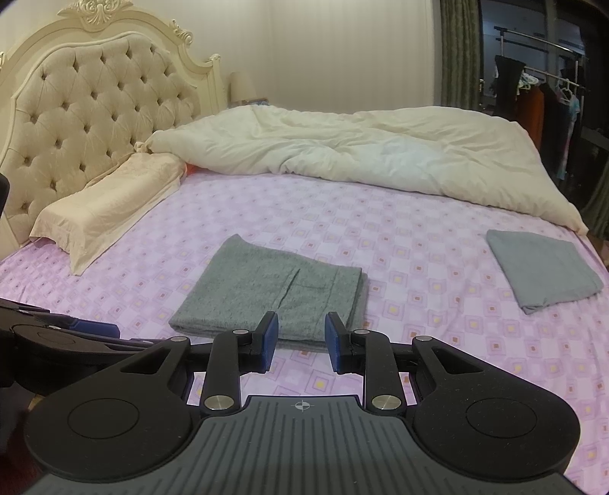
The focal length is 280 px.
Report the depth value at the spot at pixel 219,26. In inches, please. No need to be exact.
56 inches
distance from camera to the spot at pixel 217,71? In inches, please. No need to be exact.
60 inches
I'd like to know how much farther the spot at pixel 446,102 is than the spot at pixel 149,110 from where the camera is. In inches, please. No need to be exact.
28 inches
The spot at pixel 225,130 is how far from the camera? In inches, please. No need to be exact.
46 inches
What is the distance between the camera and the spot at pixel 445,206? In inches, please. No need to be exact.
28 inches
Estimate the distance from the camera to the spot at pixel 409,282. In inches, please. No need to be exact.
19 inches
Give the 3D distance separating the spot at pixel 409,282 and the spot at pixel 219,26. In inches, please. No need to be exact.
81 inches
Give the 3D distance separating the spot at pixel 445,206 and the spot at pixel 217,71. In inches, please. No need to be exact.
65 inches
